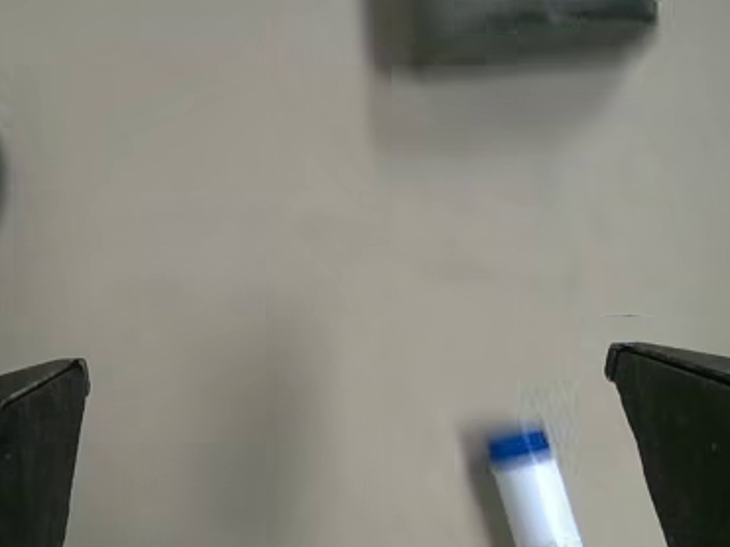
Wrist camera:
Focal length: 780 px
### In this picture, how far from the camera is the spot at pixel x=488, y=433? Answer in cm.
approximately 19.4 cm

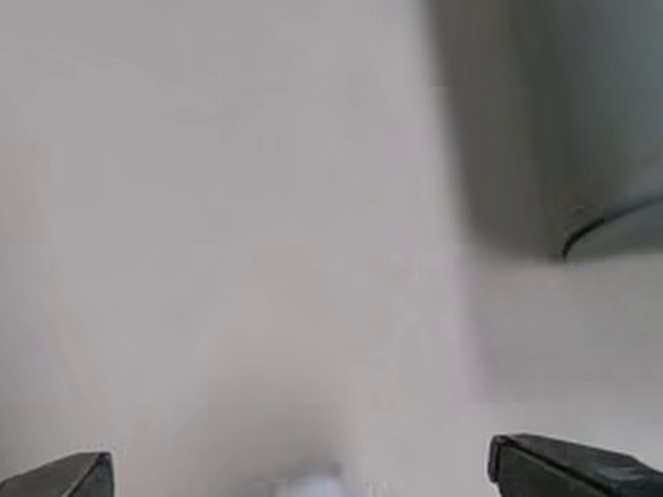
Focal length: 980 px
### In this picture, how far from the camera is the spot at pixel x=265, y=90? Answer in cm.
approximately 17.4 cm

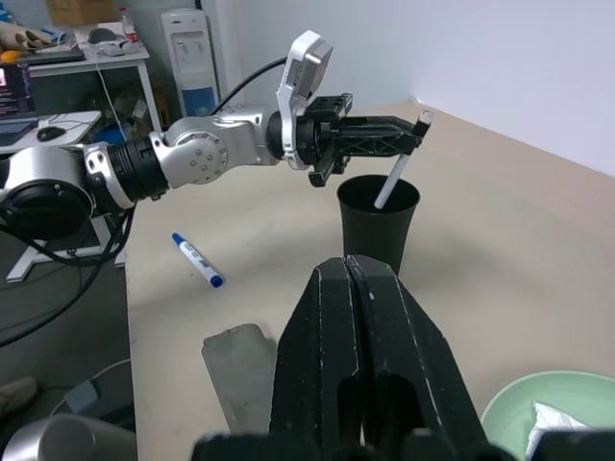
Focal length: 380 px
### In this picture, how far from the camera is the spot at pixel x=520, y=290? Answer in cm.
approximately 41.0 cm

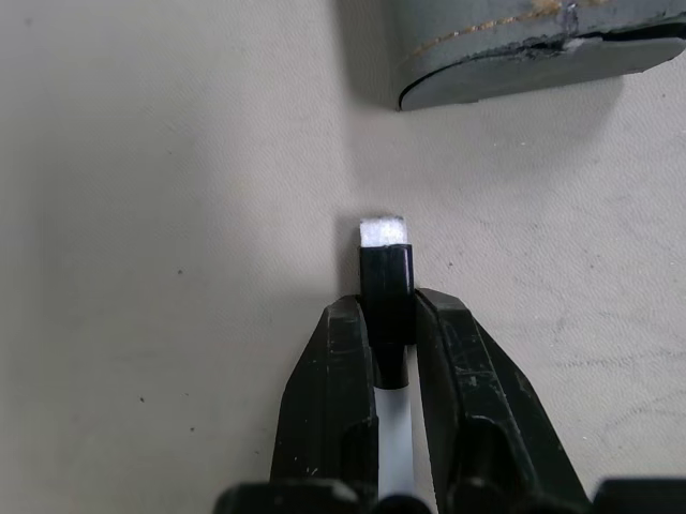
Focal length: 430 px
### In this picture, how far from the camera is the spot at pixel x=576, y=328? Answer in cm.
approximately 10.8 cm

